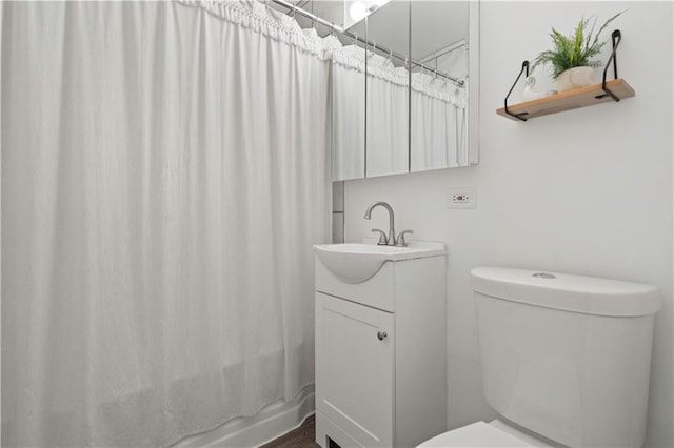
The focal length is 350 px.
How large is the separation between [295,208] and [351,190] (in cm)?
36

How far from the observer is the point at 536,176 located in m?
1.19

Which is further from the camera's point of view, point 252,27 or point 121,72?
point 252,27

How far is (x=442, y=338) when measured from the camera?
4.69 feet

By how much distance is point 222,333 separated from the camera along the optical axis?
149cm

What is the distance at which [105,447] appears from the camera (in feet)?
3.97

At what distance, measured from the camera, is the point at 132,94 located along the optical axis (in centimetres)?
126

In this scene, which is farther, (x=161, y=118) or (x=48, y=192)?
(x=161, y=118)

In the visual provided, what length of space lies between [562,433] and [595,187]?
703 mm

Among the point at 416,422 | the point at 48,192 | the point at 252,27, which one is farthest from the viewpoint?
the point at 252,27

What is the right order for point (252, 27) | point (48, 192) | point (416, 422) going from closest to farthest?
point (48, 192) → point (416, 422) → point (252, 27)

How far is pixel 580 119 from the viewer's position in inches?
42.9

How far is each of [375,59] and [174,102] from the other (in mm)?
972

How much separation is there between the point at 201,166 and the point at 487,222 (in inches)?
45.6

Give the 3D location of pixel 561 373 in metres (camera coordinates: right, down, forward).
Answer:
(0.58, 0.39, 0.90)

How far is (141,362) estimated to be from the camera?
1.29 meters

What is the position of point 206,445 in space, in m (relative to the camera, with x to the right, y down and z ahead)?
(-0.54, 0.93, 1.46)

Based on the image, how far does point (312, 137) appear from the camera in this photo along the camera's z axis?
1.83 m

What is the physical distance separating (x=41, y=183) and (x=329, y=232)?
3.99ft

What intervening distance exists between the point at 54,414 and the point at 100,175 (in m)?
0.80

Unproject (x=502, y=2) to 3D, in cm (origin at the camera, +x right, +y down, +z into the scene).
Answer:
(60, -81, 127)

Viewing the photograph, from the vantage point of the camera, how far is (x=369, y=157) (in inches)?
68.8
